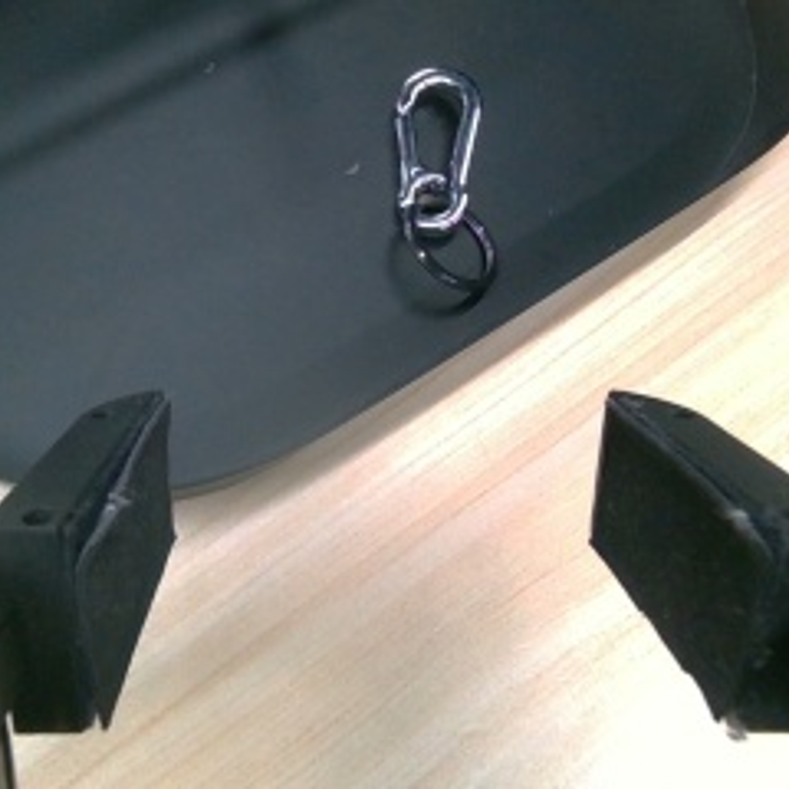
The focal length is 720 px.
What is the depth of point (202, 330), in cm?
17.7
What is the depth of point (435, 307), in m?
0.190
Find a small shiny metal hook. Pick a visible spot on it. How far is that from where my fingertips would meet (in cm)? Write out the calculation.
Where the fingertips would meet: at (376, 442), depth ≈ 11.4 cm
Small shiny metal hook: at (429, 189), depth ≈ 19.6 cm
Forward = object depth - fingertip depth = 19.6 - 11.4 = 8.2 cm
Right of the fingertips ≈ 2.1 cm
Down from the fingertips ≈ -6.4 cm
Straight-line distance = √(forward² + right² + down²) = √(8.2² + 2.1² + (-6.4)²) = 10.6 cm
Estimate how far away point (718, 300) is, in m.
0.210
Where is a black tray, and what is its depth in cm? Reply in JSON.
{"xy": [60, 189], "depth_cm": 17.8}
